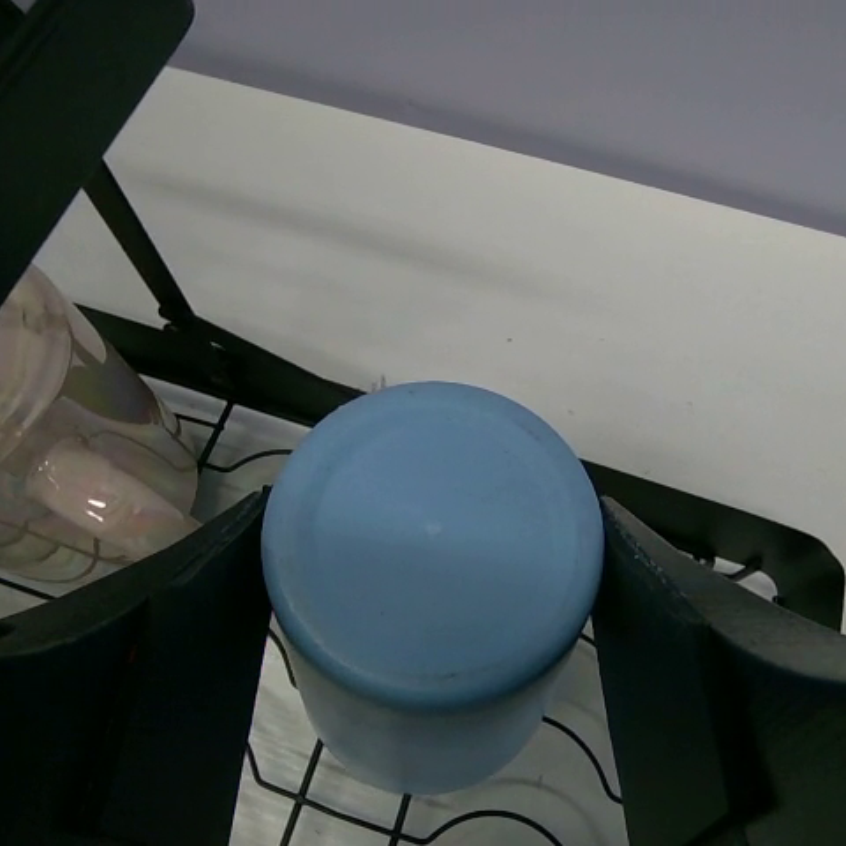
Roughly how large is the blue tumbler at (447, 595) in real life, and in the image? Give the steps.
True size ≈ 8.0 cm
Endpoints: (384, 392), (501, 765)
Size in pixels = sqrt((501 - 384)^2 + (765 - 392)^2) = 391 px
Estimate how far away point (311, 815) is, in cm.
26.8
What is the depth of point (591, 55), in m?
0.343
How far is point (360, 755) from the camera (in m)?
0.137
